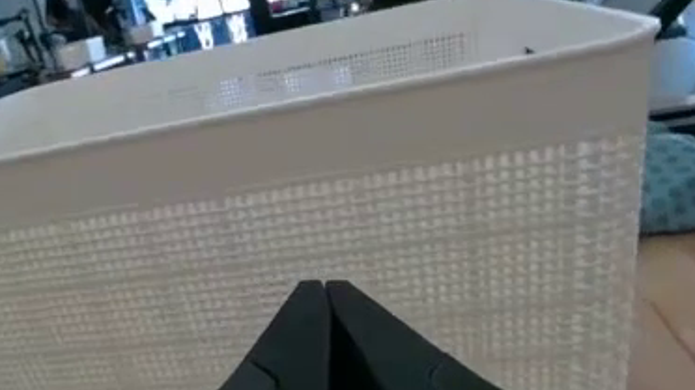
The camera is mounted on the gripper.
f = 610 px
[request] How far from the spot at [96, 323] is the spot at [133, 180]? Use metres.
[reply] My estimate is 0.059 metres.
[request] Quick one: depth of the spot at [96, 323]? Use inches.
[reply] It's 7.8 inches away.
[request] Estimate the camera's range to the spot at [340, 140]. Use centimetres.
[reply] I'd say 16.9 centimetres.
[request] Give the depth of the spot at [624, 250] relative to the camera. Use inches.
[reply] Its depth is about 7.3 inches.
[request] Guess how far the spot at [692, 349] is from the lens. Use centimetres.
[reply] Its depth is about 38.1 centimetres.
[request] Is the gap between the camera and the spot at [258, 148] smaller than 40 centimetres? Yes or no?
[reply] Yes
